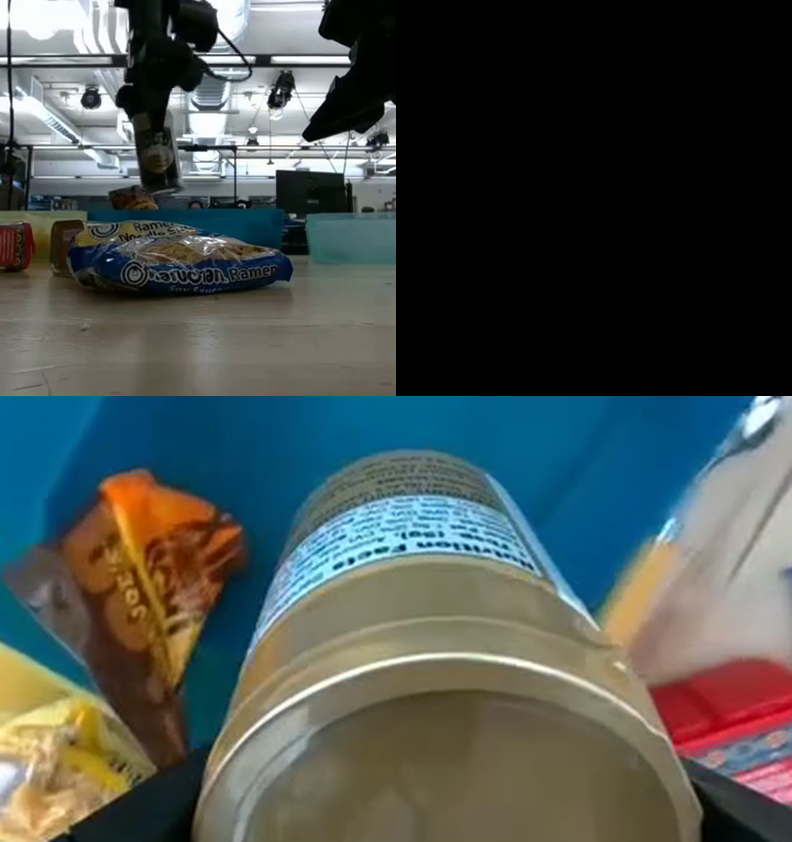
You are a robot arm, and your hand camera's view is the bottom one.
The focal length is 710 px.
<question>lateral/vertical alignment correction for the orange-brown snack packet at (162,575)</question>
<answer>Move 72 millimetres to the left and 4 millimetres up to align with the orange-brown snack packet at (162,575).</answer>
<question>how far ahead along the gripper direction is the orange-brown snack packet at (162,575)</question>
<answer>107 millimetres.</answer>
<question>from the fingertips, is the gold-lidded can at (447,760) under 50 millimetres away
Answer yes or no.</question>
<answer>yes</answer>
